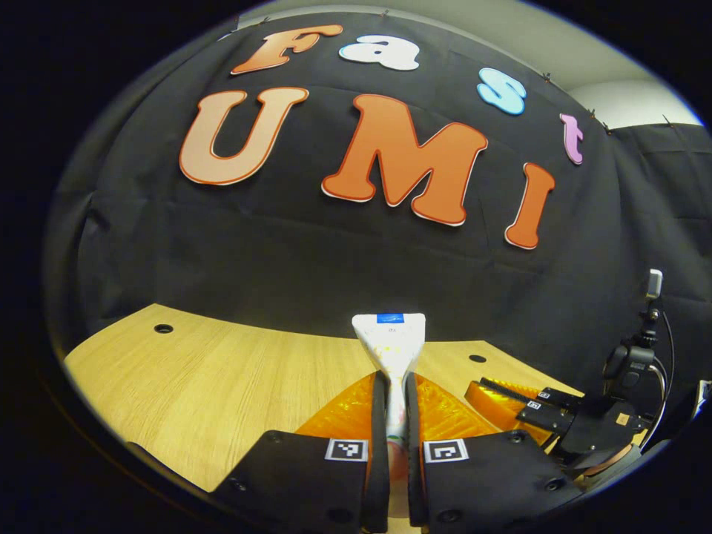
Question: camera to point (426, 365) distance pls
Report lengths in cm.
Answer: It's roughly 51.5 cm from the lens.

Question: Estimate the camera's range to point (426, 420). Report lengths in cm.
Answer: It's 7.6 cm away.

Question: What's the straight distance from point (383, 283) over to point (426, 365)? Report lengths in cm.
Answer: I get 25.7 cm.

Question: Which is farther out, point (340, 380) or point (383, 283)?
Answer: Point (383, 283) is further away.

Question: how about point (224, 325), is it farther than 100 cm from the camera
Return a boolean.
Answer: False

